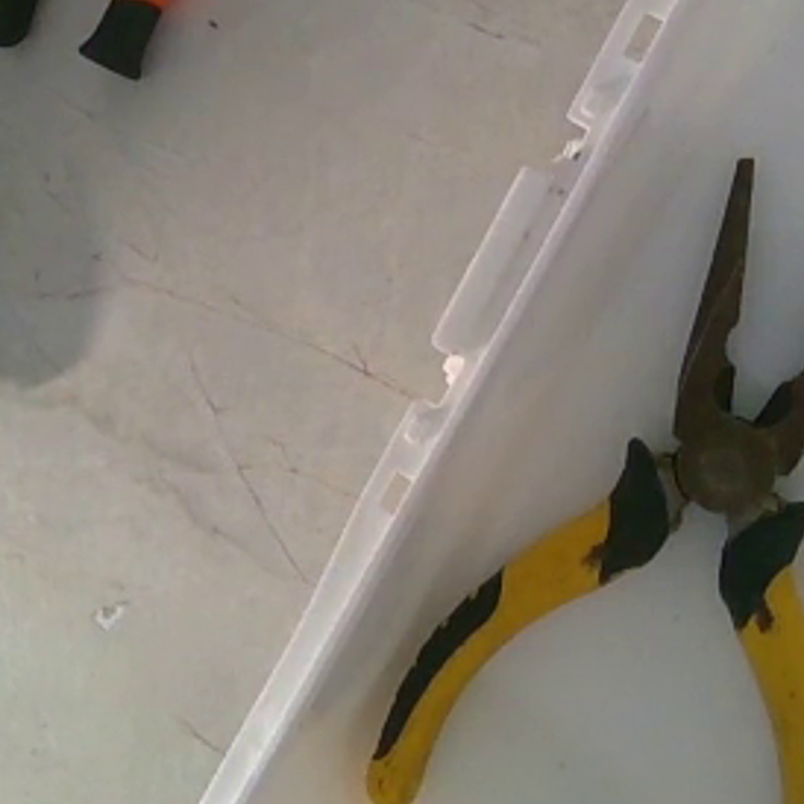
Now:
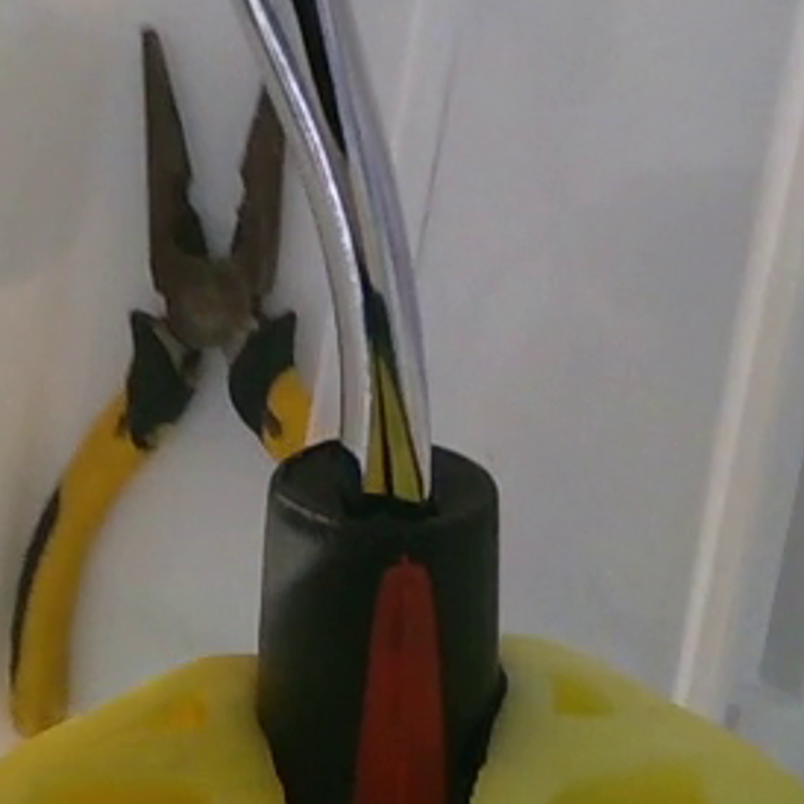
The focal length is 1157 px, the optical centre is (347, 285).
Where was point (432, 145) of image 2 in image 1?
out of view
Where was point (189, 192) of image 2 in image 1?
[729, 338]
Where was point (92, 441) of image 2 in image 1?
[549, 548]
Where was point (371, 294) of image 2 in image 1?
moved
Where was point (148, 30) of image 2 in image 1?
[745, 159]
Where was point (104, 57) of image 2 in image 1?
[681, 170]
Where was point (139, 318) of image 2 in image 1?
[637, 447]
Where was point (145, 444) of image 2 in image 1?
[606, 580]
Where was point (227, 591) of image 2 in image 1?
[627, 741]
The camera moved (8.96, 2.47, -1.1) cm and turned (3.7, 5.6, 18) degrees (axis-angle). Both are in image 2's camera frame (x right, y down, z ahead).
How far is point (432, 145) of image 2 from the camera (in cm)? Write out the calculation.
Match in image 1: out of view, so can't triangulate
Depth ≈ 23.4 cm
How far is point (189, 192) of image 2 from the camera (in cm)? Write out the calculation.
Match in image 1: (729, 338)
Lens distortion: small
Corrected for the turn = (729, 338) rotated by (-3.7, -5.6, -18) degrees = (619, 309)
Parallax in x = 619 − 189 = 430 px
Pixels from centre = 619 − 347 = 272 px
Depth = (focal length × move right − pixels from centre × move ahead) ÷ parallax = (1157 × 8.96 − 272 × (-1.1)) ÷ 430 = (10366.72 − (-299.2)) ÷ 430 = 10665.92 ÷ 430 = 24.8 cm
